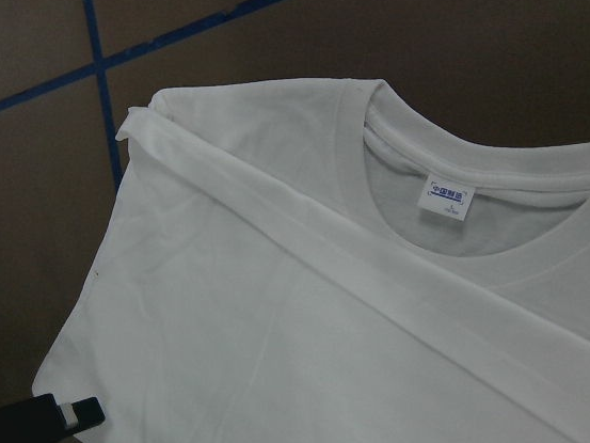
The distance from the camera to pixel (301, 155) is 35.5cm.
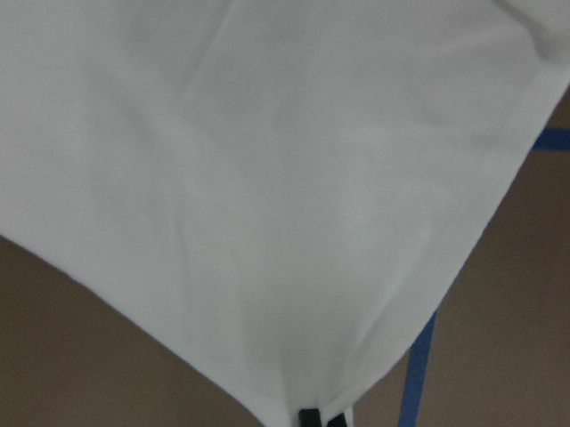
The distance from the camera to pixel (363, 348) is 19.9cm.
